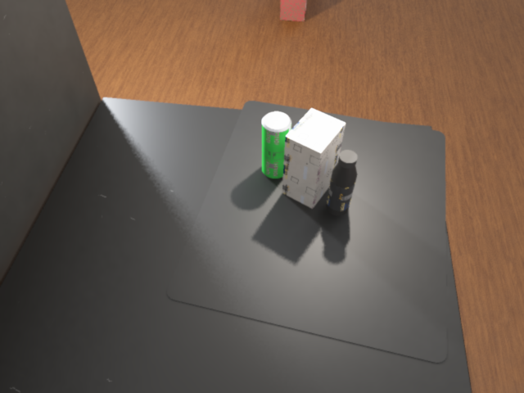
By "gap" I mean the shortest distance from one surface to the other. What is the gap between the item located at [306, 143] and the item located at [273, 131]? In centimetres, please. 2 cm
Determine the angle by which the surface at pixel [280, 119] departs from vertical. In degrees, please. 90°
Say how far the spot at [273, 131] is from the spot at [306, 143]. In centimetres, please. 8 cm
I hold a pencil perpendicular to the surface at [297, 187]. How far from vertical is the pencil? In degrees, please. 90°
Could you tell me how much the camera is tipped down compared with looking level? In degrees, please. 52°
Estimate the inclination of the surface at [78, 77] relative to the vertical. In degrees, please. 0°
